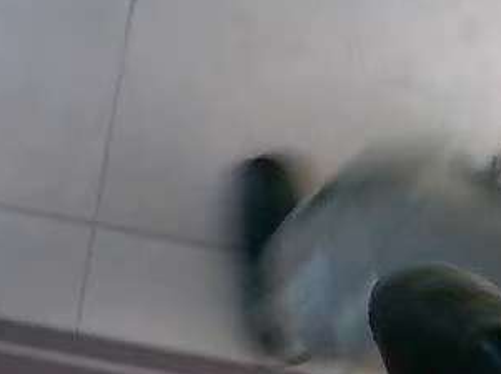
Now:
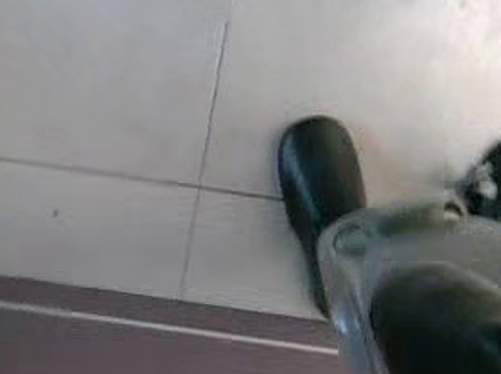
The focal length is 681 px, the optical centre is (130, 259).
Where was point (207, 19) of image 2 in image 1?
[103, 63]
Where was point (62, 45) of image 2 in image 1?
out of view
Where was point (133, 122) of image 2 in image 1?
[33, 158]
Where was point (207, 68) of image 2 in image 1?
[103, 110]
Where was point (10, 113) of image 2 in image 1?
out of view
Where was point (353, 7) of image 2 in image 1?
[242, 58]
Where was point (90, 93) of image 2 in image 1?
out of view
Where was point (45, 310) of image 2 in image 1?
out of view
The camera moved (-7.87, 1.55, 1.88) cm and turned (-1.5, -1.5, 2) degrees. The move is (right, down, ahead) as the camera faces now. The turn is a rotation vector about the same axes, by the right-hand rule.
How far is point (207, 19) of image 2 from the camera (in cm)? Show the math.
Match in image 1: (103, 63)
Lens distortion: small
With the camera's turn undone = (103, 63) rotated by (1.5, 1.5, -2) degrees = (114, 44)
Disparity in x = 114 - 207 = -93 px
Pixels from centre = 114 - 130 = -16 px
Depth = (focal length * move right - pixels from centre * move ahead) / disparity = (681 * (-7.87) - (-16) * 1.88) / (-93) = (-5359.47 - (-30.08)) / (-93) = -5329.39 / (-93) = 57.3 cm
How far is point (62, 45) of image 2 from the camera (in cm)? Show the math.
Match in image 1: out of view, so can't triangulate
Depth ≈ 58.3 cm
